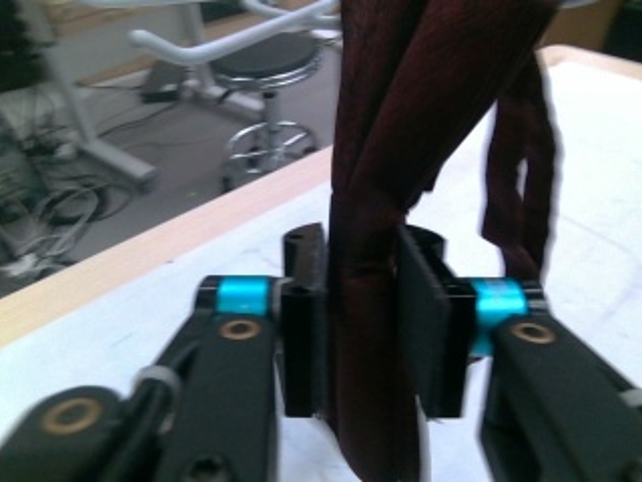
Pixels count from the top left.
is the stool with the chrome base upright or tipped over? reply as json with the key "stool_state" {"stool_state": "upright"}
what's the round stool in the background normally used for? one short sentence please it's used for sitting on.
I'd like the distance from the camera to the spot @ (x=384, y=250). Give it in metres. Reply in plain English. Around 0.098m.
How far into the scene is the spot at (x=135, y=109), counting from the camera in metres? Reply in plain English. Close to 2.028m.
Estimate the distance between the camera and the spot at (x=376, y=29). Give it in metres. Reply in plain English. Around 0.085m.
What distance separates the spot at (x=450, y=49) from the spot @ (x=384, y=250) in metres? Reply in plain English. About 0.042m.
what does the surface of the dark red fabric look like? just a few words creased, with lengthwise folds
